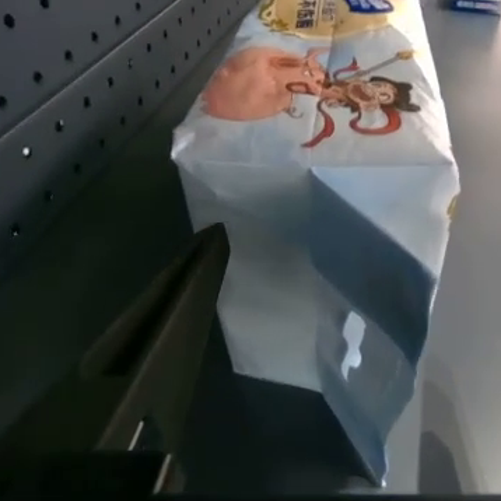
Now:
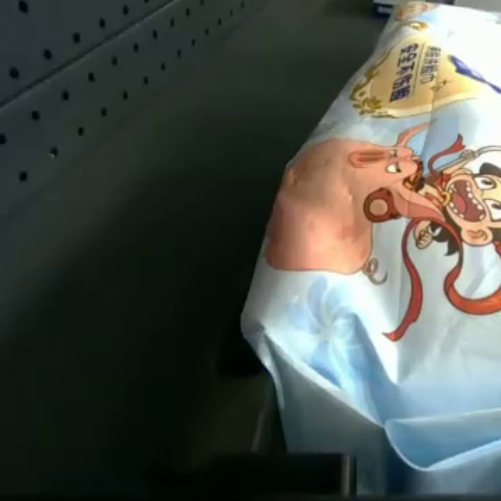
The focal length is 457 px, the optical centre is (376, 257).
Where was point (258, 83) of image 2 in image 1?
hidden
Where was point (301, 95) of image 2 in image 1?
hidden
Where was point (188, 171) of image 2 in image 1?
hidden
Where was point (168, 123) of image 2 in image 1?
hidden
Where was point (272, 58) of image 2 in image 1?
hidden
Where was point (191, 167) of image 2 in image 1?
hidden
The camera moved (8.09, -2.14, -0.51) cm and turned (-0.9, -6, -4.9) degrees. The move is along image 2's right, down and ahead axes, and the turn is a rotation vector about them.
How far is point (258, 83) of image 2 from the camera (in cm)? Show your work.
Same point in image 1: hidden, so can't triangulate
Estimated depth: about 39.6 cm
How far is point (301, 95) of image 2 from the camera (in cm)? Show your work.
Same point in image 1: hidden, so can't triangulate
Estimated depth: about 38.8 cm
